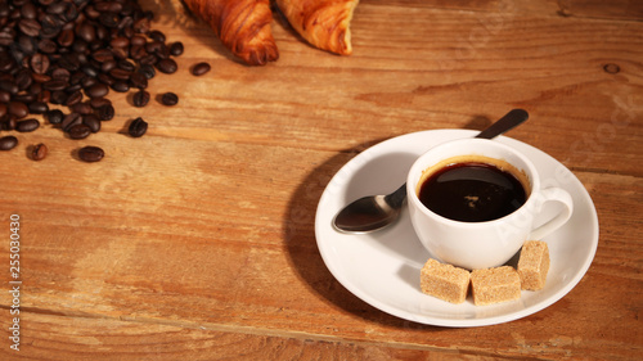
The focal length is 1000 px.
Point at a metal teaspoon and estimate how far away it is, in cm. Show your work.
Pixel: (392, 202)
Endpoints: (338, 230), (526, 112)
Apparent span = sqrt((526 - 338)^2 + (230 - 112)^2) = 222 px
True span ≈ 11.7 cm
Distance from the camera = focal length * true span / apparent span = 1000 * 11.7 / 222 = 52.7 cm
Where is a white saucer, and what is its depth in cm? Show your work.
Pixel: (405, 256)
Endpoints: (315, 228), (593, 253)
Apparent span = sqrt((593 - 315)^2 + (253 - 228)^2) = 279 px
True span ≈ 14.1 cm
Distance from the camera = focal length * true span / apparent span = 1000 * 14.1 / 279 = 50.5 cm
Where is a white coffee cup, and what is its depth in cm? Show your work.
Pixel: (484, 233)
Endpoints: (408, 203), (571, 212)
Apparent span = sqrt((571 - 408)^2 + (212 - 203)^2) = 163 px
True span ≈ 8.0 cm
Distance from the camera = focal length * true span / apparent span = 1000 * 8.0 / 163 = 49.1 cm
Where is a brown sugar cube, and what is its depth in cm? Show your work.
Pixel: (444, 281)
Endpoints: (421, 271), (466, 290)
Apparent span = sqrt((466 - 421)^2 + (290 - 271)^2) = 49 px
True span ≈ 2.4 cm
Distance from the camera = focal length * true span / apparent span = 1000 * 2.4 / 49 = 49.0 cm
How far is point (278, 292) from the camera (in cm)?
52.9
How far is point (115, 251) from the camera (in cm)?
55.8
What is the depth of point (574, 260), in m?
0.490
